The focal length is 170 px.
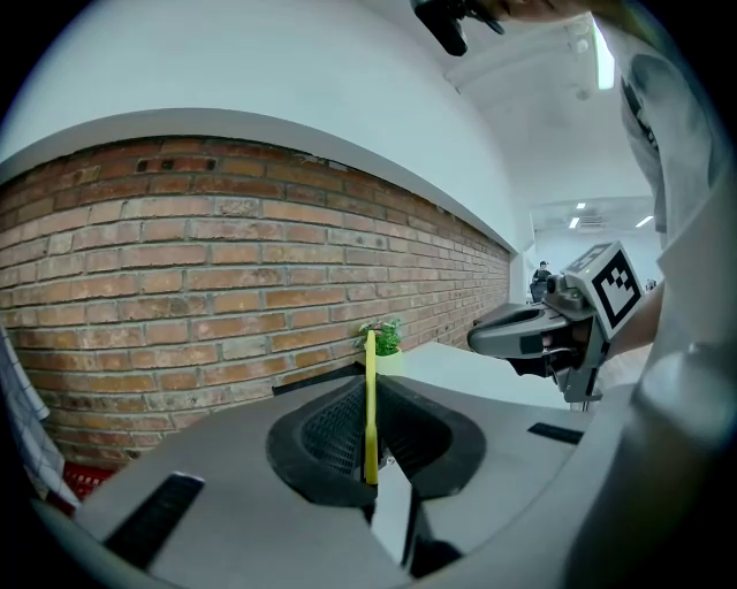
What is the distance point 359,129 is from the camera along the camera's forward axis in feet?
1.299

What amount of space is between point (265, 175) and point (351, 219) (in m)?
0.301

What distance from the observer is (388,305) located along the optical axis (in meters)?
0.689

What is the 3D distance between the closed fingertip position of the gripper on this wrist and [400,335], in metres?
0.661

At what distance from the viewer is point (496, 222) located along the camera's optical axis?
122.7 centimetres

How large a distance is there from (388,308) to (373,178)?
1.724 ft

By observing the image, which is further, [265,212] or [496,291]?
[496,291]

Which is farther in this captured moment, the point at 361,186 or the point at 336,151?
the point at 361,186

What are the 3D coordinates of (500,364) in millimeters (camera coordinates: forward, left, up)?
(572, -524, -296)

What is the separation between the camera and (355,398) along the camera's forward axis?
0.297ft

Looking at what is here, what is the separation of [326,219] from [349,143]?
0.768 ft

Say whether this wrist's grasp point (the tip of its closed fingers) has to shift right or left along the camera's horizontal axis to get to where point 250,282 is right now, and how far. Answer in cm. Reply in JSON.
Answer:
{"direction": "left", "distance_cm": 31.2}

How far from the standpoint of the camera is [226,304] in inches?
14.15

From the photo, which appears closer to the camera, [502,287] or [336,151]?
[336,151]

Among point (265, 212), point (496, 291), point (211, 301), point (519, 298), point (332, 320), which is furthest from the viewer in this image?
point (519, 298)

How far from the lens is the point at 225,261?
1.165 feet

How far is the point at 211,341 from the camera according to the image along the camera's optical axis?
0.335 m

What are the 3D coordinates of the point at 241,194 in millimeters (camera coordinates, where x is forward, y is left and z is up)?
(363, 337, 252)

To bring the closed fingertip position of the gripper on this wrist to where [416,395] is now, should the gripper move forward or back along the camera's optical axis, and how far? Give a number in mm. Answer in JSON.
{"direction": "back", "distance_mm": 33}

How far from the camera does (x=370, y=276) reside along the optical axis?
62.7 centimetres

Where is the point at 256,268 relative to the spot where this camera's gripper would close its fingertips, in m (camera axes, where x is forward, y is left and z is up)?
(0.292, 0.300, 0.110)

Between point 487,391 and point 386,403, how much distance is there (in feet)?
1.793

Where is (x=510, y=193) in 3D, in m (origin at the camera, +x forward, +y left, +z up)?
(1.589, -1.691, 1.163)

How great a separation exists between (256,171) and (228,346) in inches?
18.73

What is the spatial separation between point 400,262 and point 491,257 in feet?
4.922

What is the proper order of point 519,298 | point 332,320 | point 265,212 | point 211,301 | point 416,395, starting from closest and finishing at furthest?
point 416,395, point 211,301, point 265,212, point 332,320, point 519,298

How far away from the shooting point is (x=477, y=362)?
61.2 cm
